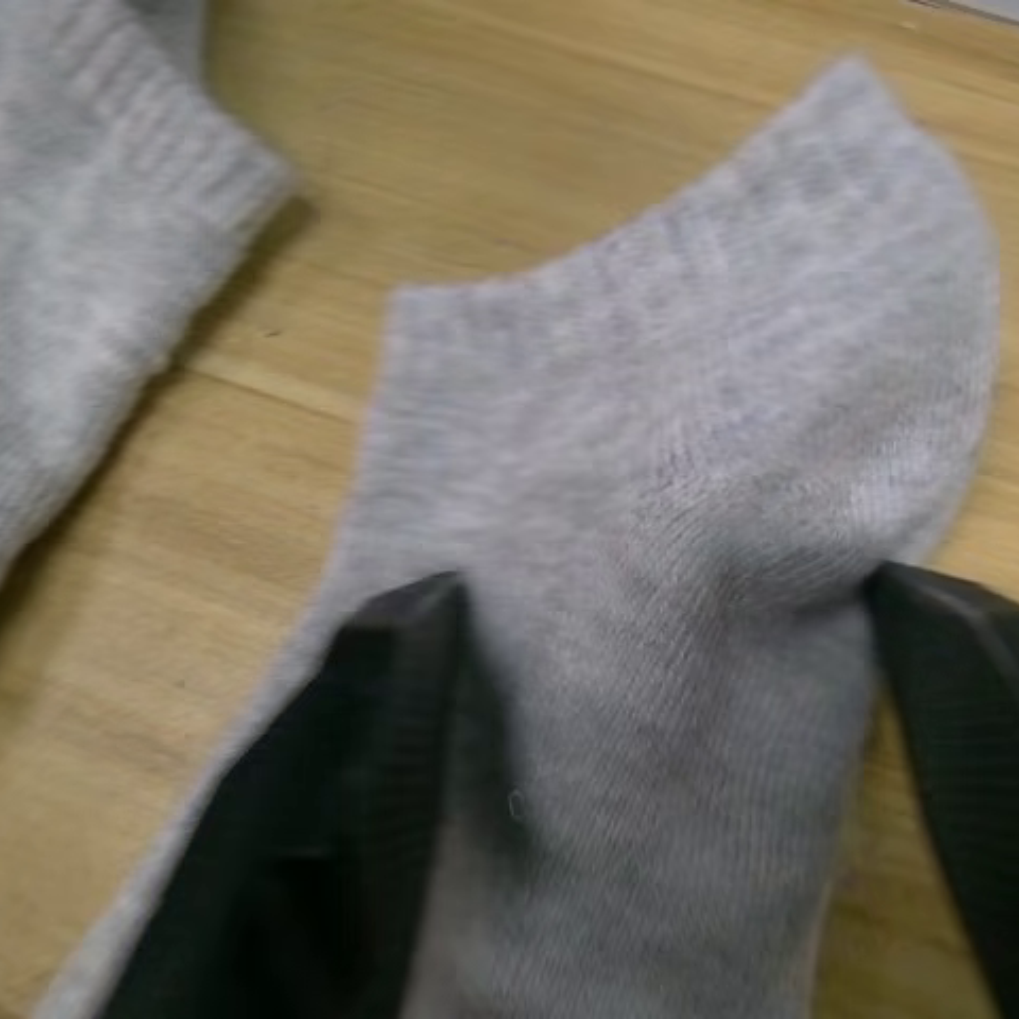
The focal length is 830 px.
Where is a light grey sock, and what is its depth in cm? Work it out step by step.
Position in the image: (665, 436)
Edge pixels: (357, 492), (860, 743)
Apparent span = sqrt((860 - 357)^2 + (743 - 492)^2) = 562 px
Physical span ≈ 7.1 cm
Depth = focal length * physical span / apparent span = 830 * 7.1 / 562 = 10.5 cm
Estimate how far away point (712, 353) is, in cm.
10.6
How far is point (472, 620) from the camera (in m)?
0.10
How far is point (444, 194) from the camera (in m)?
0.13
